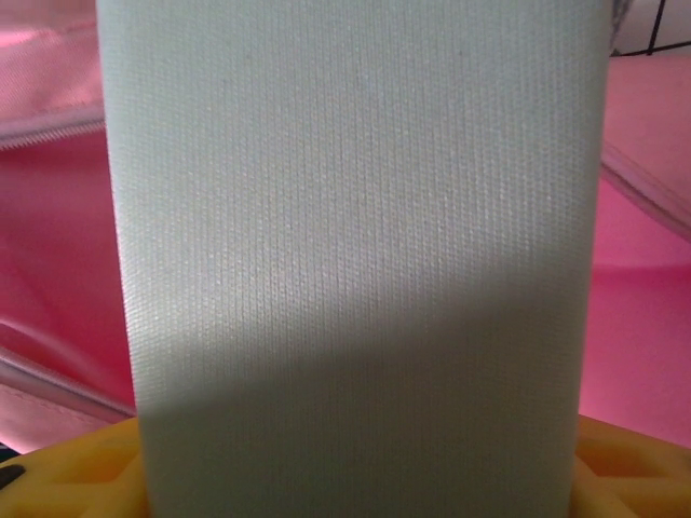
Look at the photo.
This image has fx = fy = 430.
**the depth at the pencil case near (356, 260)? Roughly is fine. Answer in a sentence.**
The pencil case near (356, 260) is at a depth of 0.05 m.

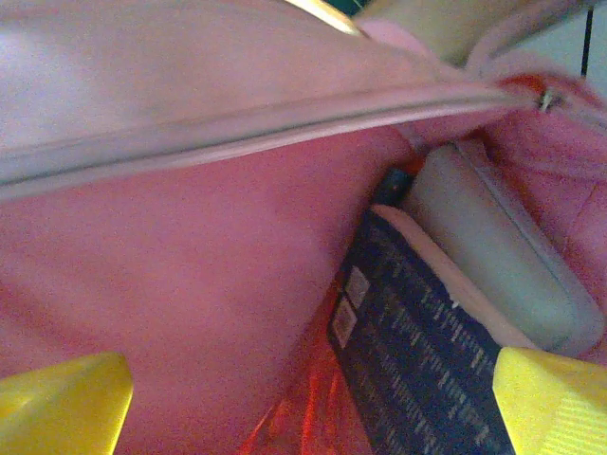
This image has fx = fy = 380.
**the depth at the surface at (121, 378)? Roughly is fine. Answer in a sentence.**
The surface at (121, 378) is at a depth of 0.09 m.

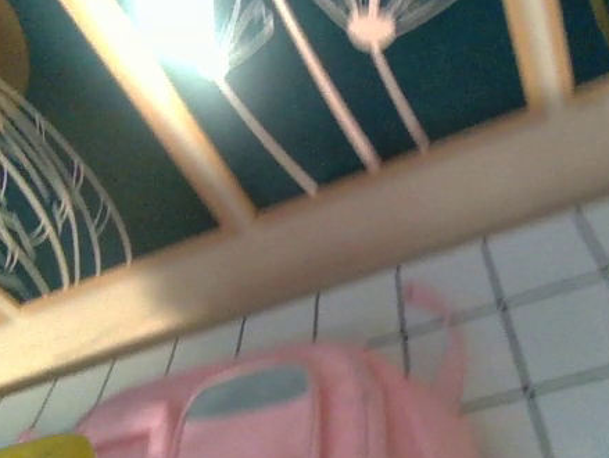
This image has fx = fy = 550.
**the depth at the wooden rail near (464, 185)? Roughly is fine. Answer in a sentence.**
The wooden rail near (464, 185) is at a depth of 0.58 m.

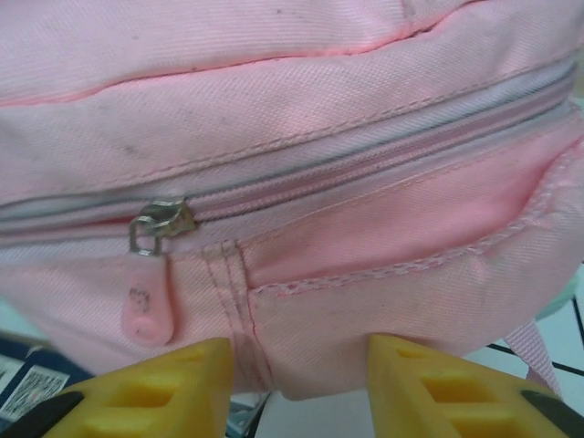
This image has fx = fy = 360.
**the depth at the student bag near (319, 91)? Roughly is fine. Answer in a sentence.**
The student bag near (319, 91) is at a depth of 0.08 m.

